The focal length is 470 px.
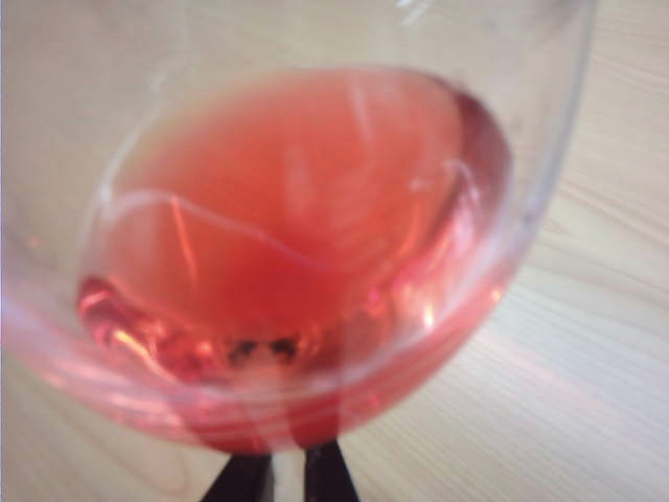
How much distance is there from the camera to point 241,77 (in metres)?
0.360

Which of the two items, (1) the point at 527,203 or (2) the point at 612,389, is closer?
(2) the point at 612,389

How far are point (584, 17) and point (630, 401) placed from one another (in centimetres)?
30.6

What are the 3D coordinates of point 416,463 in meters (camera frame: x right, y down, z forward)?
(0.030, 0.084, 0.187)

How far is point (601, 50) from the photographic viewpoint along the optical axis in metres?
0.338

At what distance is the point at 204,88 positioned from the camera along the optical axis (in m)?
0.356

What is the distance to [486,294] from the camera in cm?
23.2

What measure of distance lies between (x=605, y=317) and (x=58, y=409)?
10.17 inches

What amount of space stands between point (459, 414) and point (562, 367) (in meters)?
0.048

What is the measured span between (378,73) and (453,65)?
0.056 m

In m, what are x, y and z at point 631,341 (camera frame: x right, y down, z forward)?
(0.124, 0.039, 0.203)

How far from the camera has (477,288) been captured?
236 millimetres

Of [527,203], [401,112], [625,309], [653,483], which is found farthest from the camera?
[401,112]

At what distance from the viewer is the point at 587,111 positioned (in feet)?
0.984

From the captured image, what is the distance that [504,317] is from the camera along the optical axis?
0.220m

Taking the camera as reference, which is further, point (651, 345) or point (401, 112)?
point (401, 112)

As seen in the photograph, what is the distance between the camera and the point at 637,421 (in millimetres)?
182

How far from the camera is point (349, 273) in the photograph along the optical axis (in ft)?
0.818

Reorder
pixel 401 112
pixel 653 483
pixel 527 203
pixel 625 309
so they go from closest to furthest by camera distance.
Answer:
pixel 653 483
pixel 625 309
pixel 527 203
pixel 401 112

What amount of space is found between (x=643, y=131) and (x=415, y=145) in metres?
0.132

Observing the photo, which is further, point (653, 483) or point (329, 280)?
point (329, 280)

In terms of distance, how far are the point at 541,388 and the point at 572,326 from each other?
34 millimetres

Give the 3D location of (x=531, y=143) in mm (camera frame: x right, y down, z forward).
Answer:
(117, -65, 292)
